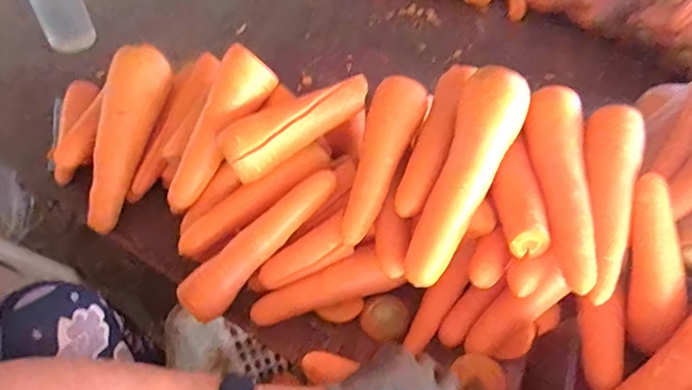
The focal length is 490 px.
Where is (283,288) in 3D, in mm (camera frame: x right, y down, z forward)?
(-67, 100, 526)

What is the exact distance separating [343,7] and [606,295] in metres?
0.798

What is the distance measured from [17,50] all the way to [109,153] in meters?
0.549

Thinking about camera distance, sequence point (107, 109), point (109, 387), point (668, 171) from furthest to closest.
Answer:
point (107, 109) → point (668, 171) → point (109, 387)

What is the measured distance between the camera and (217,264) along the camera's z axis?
0.518 m

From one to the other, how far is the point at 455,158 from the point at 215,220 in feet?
0.896

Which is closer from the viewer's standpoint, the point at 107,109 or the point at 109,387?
the point at 109,387

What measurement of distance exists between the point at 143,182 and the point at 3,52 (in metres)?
0.596

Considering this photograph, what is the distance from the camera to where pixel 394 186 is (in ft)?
1.670

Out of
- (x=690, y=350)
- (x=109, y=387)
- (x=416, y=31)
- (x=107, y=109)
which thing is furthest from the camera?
(x=416, y=31)

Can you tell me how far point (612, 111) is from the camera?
0.495 meters

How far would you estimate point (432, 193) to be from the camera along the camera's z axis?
48.0 centimetres

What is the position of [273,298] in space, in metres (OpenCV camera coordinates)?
(-0.077, 0.111, 0.526)

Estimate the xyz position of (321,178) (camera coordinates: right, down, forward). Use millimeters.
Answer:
(-26, -18, 533)

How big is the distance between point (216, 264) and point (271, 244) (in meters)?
0.061

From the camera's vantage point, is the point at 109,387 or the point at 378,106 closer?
the point at 109,387

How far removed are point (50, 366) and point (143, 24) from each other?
88.4 cm

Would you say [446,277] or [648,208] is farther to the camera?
[446,277]

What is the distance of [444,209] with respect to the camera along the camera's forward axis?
1.529 feet

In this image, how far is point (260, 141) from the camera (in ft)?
1.703

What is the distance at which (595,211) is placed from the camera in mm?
459

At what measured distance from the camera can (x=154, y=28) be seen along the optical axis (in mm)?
1025

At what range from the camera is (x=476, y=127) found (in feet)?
1.581
